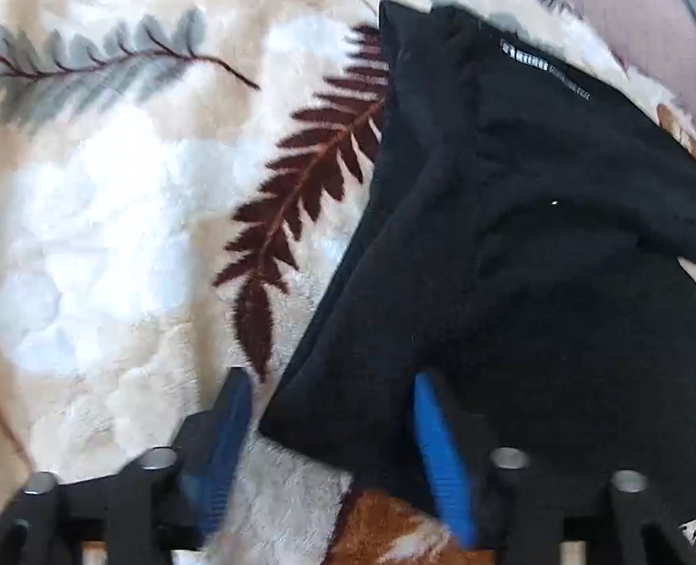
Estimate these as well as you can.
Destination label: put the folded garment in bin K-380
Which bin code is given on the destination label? K-380
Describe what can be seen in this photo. A dark garment lies spread out on a soft, plush blanket with a printed plant design. Two gripper fingers reach in from the bottom edge, one on each side of the garment's lower left corner.
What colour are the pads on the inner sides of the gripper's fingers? The pads are blue.
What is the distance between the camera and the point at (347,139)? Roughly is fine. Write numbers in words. Nineteen centimetres.
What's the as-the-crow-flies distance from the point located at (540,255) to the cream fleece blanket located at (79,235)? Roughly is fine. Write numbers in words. Nineteen centimetres.
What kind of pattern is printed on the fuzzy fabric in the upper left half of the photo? Leafy sprigs
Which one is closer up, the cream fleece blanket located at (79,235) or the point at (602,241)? The cream fleece blanket located at (79,235).
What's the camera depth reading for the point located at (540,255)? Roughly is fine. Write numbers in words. Eighteen centimetres.
